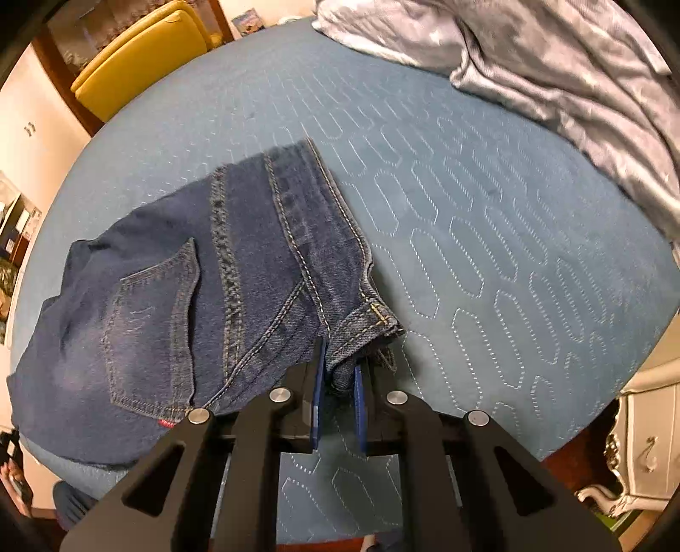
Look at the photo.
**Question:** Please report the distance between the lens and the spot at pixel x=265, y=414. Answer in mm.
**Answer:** 66 mm

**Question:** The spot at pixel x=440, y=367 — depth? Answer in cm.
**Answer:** 12.9 cm

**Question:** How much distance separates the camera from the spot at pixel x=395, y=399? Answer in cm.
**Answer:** 7.4 cm

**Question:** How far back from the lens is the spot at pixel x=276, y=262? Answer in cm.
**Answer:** 15.3 cm

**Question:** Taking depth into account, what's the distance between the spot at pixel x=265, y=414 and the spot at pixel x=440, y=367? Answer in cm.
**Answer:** 9.7 cm

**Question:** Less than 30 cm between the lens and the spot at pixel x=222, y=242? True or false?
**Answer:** true

